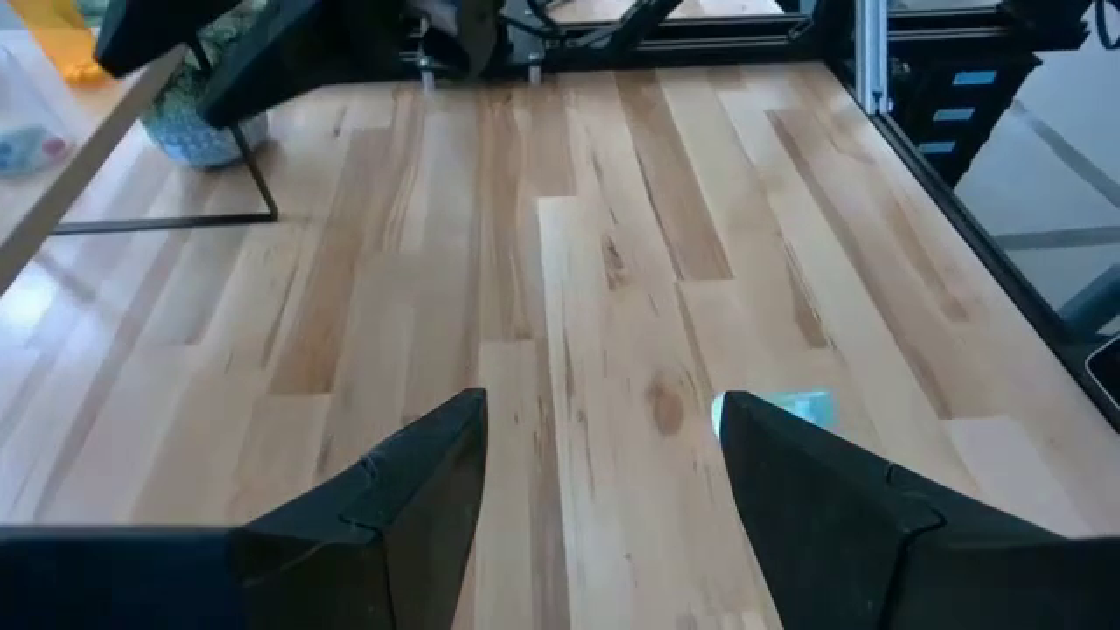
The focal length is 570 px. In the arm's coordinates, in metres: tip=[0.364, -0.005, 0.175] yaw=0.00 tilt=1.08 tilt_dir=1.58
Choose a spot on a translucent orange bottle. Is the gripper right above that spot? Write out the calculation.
Translucent orange bottle: pixel (60, 41)
Where the gripper would land: below the picture
Offset right in the picture ≈ -0.252 m
Offset up in the picture ≈ 0.220 m
Picture right, in the arm's axes = (cos(yaw), sin(yaw)) = (cos(0.00), sin(0.00)) = (1.000, 0.000)
Picture up, in the arm's axes = (-sin(yaw), cos(yaw)) = (0.000, 1.000)
Move = offset right × picture right + offset up × picture up = -0.252 × (1.000, 0.000) + 0.220 × (0.000, 1.000) = (-0.252, 0.220) m
Goal = tip + move = (0.364, -0.005) + (-0.252, 0.220) = (0.112, 0.215) m
Length of the move = √((-0.252)² + 0.220²) = 0.335 m
Lined up (within 0.02 m)? 0.335 ≥ 0.02, so no
